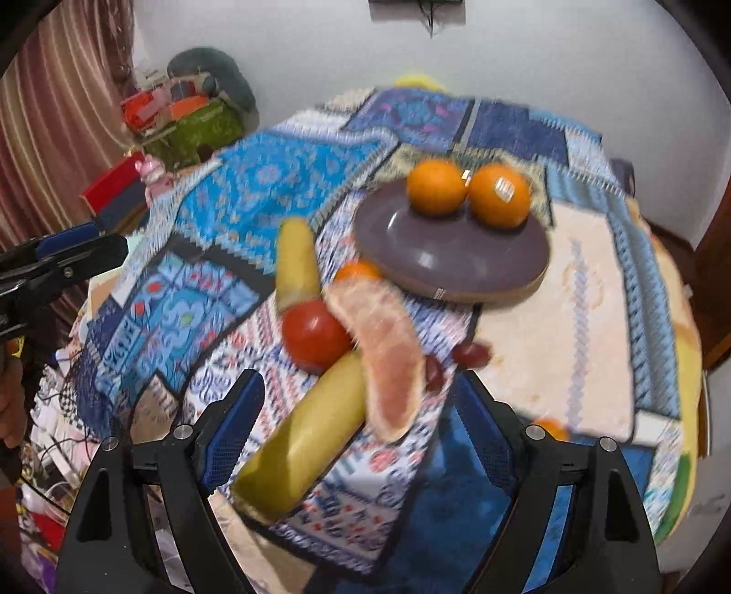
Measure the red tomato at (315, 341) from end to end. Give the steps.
True size ≈ 4.7 cm
Edge pixels: (290, 306), (332, 364)
Size in pixels = sqrt((332 - 290)^2 + (364 - 306)^2) = 72 px
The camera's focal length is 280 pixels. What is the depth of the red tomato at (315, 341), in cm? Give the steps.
Depth = focal length * true size / size in pixels = 280 * 4.7 / 72 = 18.3 cm
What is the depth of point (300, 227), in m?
0.254
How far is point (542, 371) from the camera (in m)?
0.171
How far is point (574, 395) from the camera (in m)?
0.158
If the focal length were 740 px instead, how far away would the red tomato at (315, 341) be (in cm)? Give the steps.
Depth = focal length * true size / size in pixels = 740 * 4.7 / 72 = 48.3 cm
